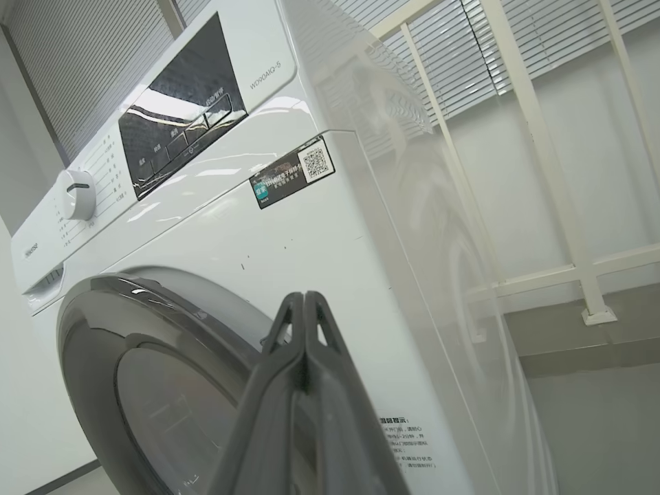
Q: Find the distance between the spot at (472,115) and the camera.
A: 38.2 inches
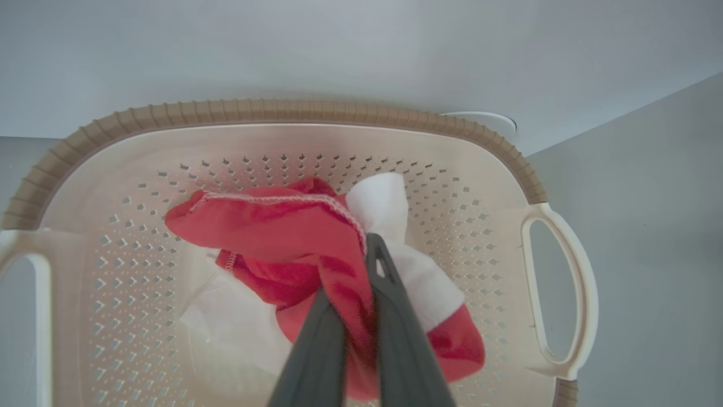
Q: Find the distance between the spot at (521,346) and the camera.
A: 6.8 inches
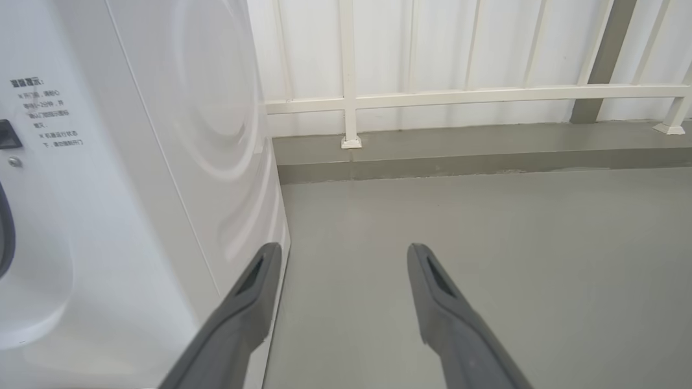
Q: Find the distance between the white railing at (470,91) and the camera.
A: 41.4 inches
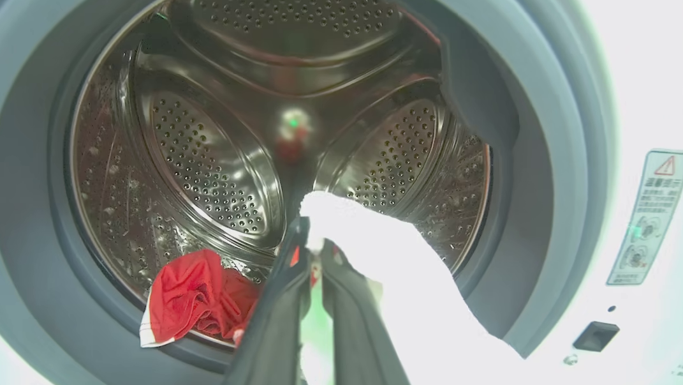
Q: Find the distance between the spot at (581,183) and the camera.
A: 5.5 inches
